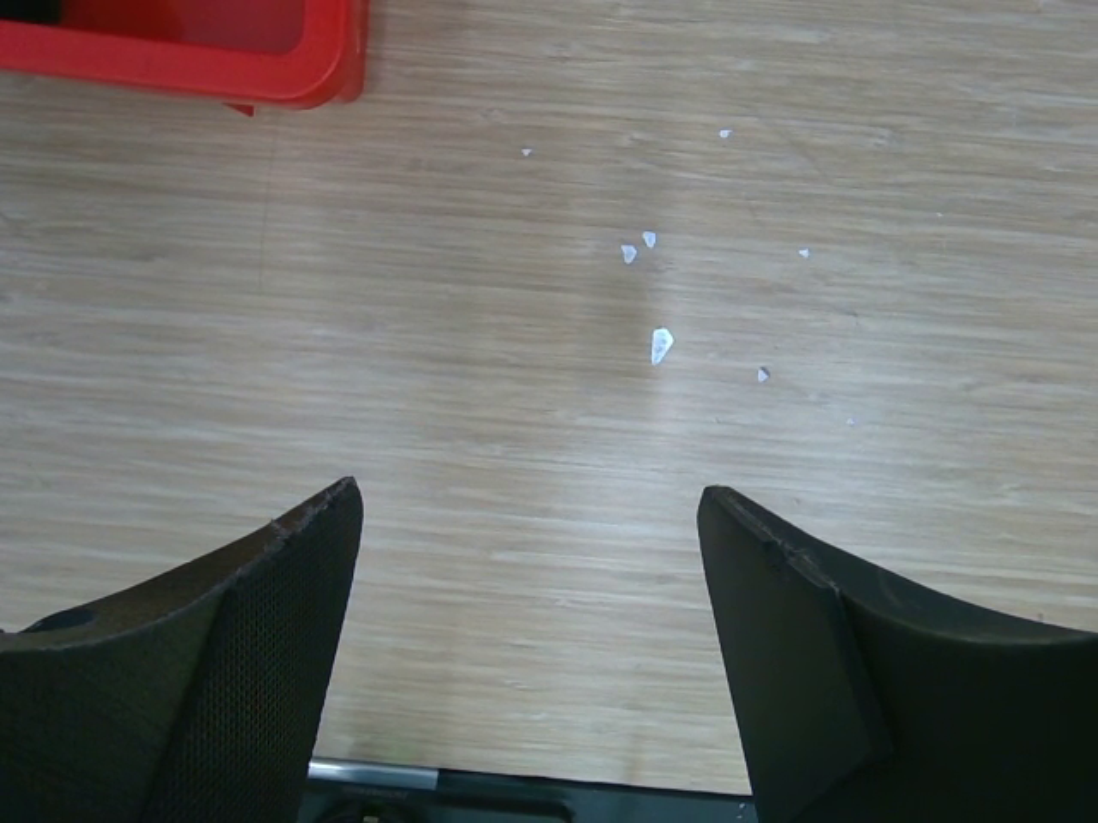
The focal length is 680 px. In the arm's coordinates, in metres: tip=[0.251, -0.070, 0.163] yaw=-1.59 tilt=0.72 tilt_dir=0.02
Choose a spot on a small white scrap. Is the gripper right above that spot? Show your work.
Small white scrap: pixel (661, 338)
Where the gripper would land: (549, 401)
Gap right in the image ≈ 0.048 m
Gap up in the image ≈ 0.028 m
Image right, in the arm's axes = (cos(yaw), sin(yaw)) = (cos(-1.59), sin(-1.59)) = (-0.019, -1.000)
Image up, in the arm's axes = (-sin(yaw), cos(yaw)) = (1.000, -0.019)
Move = gap right × image right + gap up × image up = 0.048 × (-0.019, -1.000) + 0.028 × (1.000, -0.019) = (0.027, -0.049) m
New position = tip + move = (0.251, -0.070) + (0.027, -0.049) = (0.278, -0.119) m
Length of the move = √(0.027² + (-0.049)²) = 0.056 m
Lined up (within 0.02 m)? 0.056 ≥ 0.02, so no
